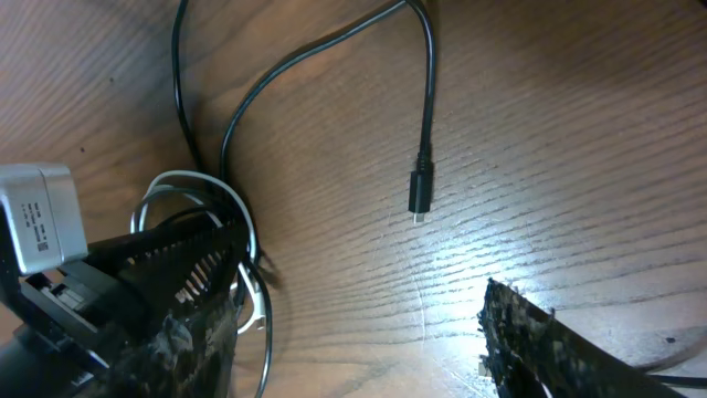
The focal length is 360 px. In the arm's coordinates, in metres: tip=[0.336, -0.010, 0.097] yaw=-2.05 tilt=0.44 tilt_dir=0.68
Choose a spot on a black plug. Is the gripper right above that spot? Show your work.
Black plug: at (421, 176)
Where the gripper would land: (432, 214)
Offset right in the image ~ -0.007 m
Offset up in the image ~ 0.021 m
Image right, in the arm's axes = (cos(yaw), sin(yaw)) = (cos(-2.05), sin(-2.05)) = (-0.461, -0.887)
Image up, in the arm's axes = (-sin(yaw), cos(yaw)) = (0.887, -0.461)
Move = offset right * image right + offset up * image up = -0.007 * (-0.461, -0.887) + 0.021 * (0.887, -0.461) = (0.022, -0.003) m
Target = tip + move = (0.336, -0.010) + (0.022, -0.003) = (0.358, -0.013) m
Distance to move = sqrt(0.022**2 + (-0.003)**2) = 0.022 m
Lined up (within 0.02 m)? 0.022 >= 0.02, so no
